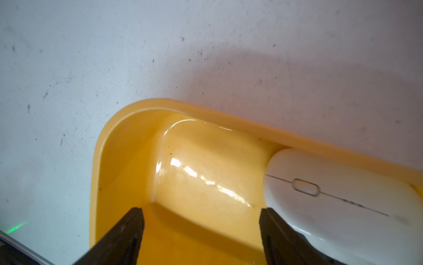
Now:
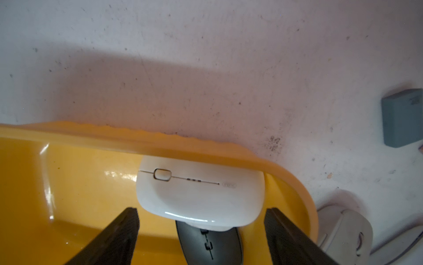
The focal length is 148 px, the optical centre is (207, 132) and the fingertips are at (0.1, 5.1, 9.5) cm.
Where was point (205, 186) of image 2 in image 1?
[368, 214]
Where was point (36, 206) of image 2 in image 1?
[144, 184]
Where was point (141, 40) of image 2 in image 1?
[294, 37]
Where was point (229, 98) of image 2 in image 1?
[384, 113]
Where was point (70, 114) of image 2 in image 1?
[197, 104]
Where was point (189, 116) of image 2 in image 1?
[325, 125]
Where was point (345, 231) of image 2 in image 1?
out of view
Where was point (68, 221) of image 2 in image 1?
[163, 205]
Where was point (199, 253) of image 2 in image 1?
out of view
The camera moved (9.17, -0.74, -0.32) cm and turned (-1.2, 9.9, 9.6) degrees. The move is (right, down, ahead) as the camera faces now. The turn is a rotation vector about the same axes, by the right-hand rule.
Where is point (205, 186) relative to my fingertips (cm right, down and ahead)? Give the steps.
In image 1: (368, 214)
Lens distortion: small
With the camera's turn undone = (368, 214) rotated by (1.2, -9.9, -9.6) degrees = (328, 177)
Shift in x = 328 - 205 = 123 px
Pixels from centre = 328 - 207 = 121 px
Depth = (focal length × move right - pixels from centre × move ahead) / shift = (148 × 9.17 - 121 × (-0.32)) / 123 = (1357.16 - (-38.72)) / 123 = 1395.88 / 123 = 11.3 cm
Right of the camera ≈ -0.1 cm
Down from the camera ≈ 3.9 cm
Offset = (right, down, depth) - fingertips = (-0.1, 3.9, 11.3) - (0.1, 5.1, 9.5) = (-0.2, -1.2, 1.8) cm
If I closed now, would that point be between the fingertips? no
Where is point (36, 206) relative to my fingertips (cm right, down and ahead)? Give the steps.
In image 1: (144, 184)
Lens distortion: small
With the camera's turn undone = (144, 184) rotated by (1.2, -9.9, -9.6) degrees = (122, 198)
Shift in x = 122 - 36 = 86 px
Pixels from centre = 122 - 207 = -85 px
Depth = (focal length × move right - pixels from centre × move ahead) / shift = (148 × 9.17 - (-85) × (-0.32)) / 86 = (1357.16 - 27.2) / 86 = 1329.96 / 86 = 15.5 cm
Right of the camera ≈ -17.9 cm
Down from the camera ≈ 7.2 cm
Offset = (right, down, depth) - fingertips = (-17.9, 7.2, 15.5) - (0.1, 5.1, 9.5) = (-18.0, 2.1, 6.0) cm
If I closed now, would that point be between the fingertips? no
